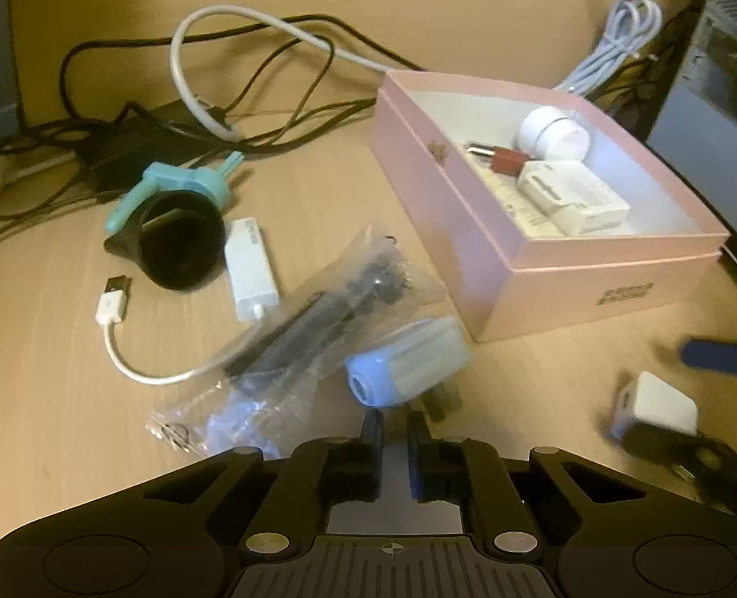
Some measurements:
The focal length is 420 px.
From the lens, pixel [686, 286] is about 23.8 cm away.
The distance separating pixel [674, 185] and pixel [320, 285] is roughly 27.2 cm.
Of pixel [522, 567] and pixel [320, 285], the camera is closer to pixel [522, 567].
